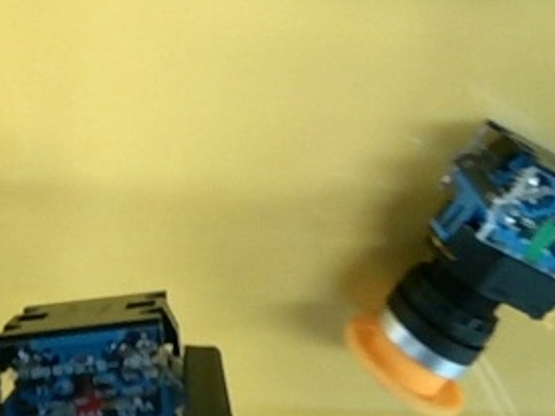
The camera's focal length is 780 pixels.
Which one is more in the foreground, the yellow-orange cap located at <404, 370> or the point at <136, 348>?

The closer one is the point at <136, 348>.

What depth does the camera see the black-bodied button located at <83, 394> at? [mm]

Its depth is about 151 mm.

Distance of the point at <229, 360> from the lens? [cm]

26.2 cm, roughly.

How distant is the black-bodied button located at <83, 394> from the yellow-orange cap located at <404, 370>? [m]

That's roughly 0.111 m.

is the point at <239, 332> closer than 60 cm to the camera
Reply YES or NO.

YES.

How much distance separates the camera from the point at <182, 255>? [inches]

About 9.4 in from the camera.

